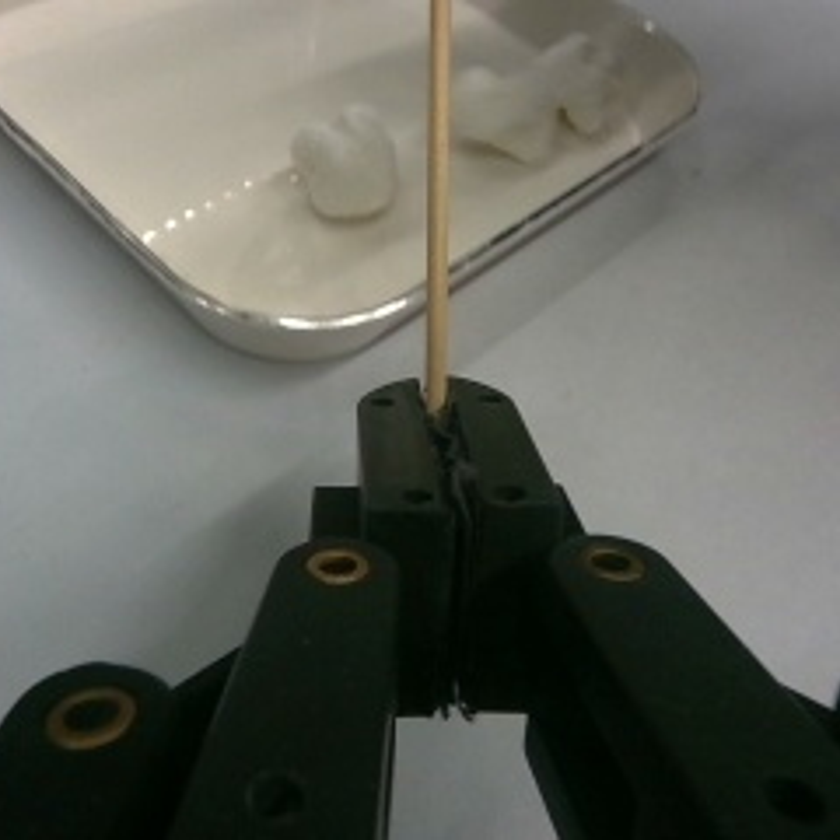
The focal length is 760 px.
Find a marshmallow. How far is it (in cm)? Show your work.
Pixel: (344, 152)
Edges: (331, 125), (370, 215)
Size in pixels = √((370 − 331)² + (215 − 125)²) = 98 px
Actual size ≈ 2.1 cm
Depth = focal length × actual size ÷ size in pixels = 760 × 2.1 ÷ 98 = 16.3 cm
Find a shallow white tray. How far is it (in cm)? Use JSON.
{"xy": [152, 96], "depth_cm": 18.6}
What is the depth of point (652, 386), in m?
0.155
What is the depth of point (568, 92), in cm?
19.1
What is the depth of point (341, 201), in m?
0.168
